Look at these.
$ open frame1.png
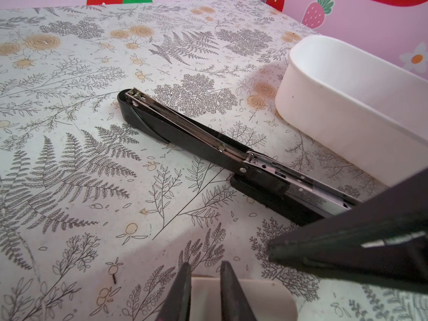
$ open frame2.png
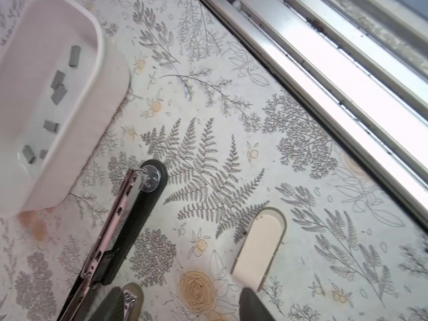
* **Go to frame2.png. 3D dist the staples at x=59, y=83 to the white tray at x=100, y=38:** 152 mm
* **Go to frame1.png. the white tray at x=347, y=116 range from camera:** 196 mm
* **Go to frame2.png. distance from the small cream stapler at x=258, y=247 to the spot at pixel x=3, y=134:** 385 mm
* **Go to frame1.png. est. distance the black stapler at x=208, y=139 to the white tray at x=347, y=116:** 150 mm
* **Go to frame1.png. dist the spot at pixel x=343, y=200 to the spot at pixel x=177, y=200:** 145 mm
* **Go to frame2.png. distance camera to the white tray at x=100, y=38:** 212 mm
